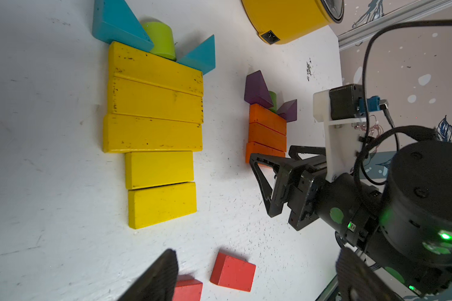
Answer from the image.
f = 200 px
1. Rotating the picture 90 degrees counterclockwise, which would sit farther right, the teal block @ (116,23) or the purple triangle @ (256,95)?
the purple triangle
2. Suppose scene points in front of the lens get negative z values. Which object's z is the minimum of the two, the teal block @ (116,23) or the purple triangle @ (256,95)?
the purple triangle
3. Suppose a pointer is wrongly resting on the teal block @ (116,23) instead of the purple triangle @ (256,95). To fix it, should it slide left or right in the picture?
right
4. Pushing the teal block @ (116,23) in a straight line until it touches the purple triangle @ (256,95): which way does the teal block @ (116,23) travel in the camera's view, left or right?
right
